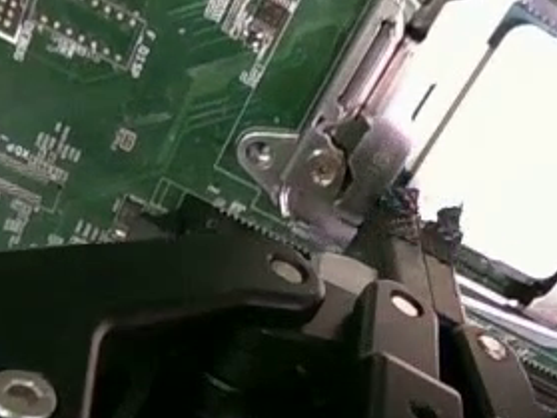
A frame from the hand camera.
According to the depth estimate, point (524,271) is 16 cm from the camera.
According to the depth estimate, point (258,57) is 16 cm from the camera.
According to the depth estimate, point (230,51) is 16 cm from the camera.
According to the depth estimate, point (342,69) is 15 cm from the camera.
